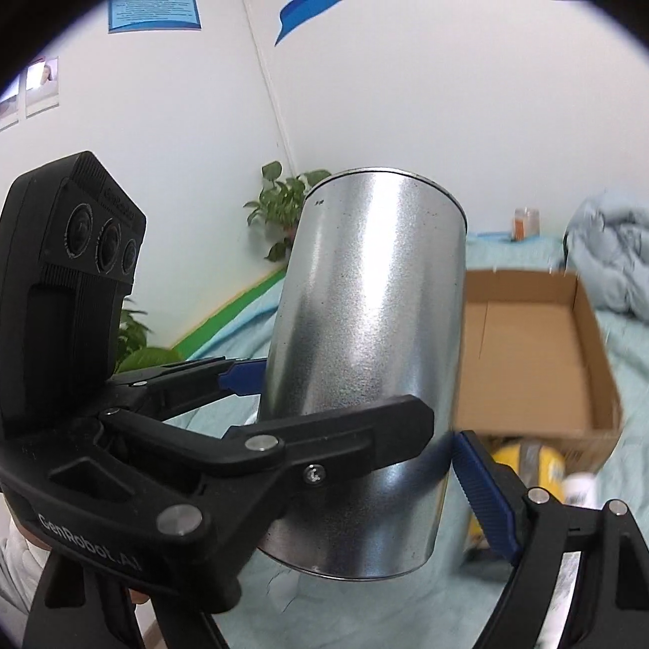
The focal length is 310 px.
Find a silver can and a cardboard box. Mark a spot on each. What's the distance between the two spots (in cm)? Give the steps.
Silver can: at (368, 321), depth: about 10.2 cm
Cardboard box: at (535, 373), depth: about 37.1 cm
Gap across the image: about 25.5 cm
Depth gap = 37.1 - 10.2 = 26.9 cm
Total distance = sqrt(gap across the image^2 + depth gap^2) = sqrt(25.5^2 + 26.9^2) = 37.1 cm
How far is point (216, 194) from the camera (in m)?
0.846
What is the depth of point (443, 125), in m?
0.768
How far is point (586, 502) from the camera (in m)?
0.186
